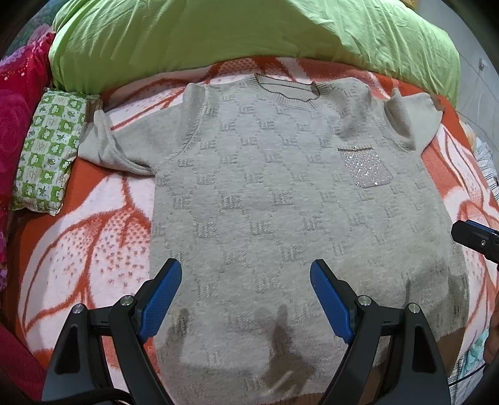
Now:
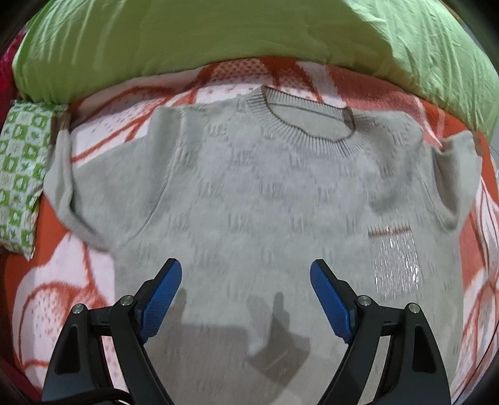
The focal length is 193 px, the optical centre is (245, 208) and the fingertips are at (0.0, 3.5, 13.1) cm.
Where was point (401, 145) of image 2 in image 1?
[351, 96]
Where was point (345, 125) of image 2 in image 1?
[312, 93]
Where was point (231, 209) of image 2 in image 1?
[242, 136]
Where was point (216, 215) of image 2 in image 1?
[233, 139]
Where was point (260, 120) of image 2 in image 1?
[256, 91]
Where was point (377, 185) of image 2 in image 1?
[339, 122]
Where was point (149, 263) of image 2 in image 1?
[187, 168]
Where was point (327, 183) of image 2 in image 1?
[302, 121]
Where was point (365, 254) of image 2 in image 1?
[338, 159]
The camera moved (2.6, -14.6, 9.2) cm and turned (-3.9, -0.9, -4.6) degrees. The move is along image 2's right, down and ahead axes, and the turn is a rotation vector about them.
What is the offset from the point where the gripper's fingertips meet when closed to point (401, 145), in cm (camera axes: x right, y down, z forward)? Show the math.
Match in image 1: (351, 96)
Lens distortion: too large to triangulate
Estimated depth ≈ 19.9 cm
Right of the camera ≈ 22.7 cm
Down from the camera ≈ -9.2 cm
From the fingertips = (right, down, depth) - fingertips = (22.7, -9.2, 19.9) - (0.0, 3.5, 13.1) = (22.7, -12.7, 6.8) cm
Is that point where the fingertips would close? no
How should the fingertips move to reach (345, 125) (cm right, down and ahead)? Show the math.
Match in image 1: (312, 93)
Lens distortion: too large to triangulate
Estimated depth ≈ 24.9 cm
Right of the camera ≈ 15.5 cm
Down from the camera ≈ -12.9 cm
From the fingertips = (right, down, depth) - fingertips = (15.5, -12.9, 24.9) - (0.0, 3.5, 13.1) = (15.5, -16.4, 11.8) cm
Is that point where the fingertips would close? no
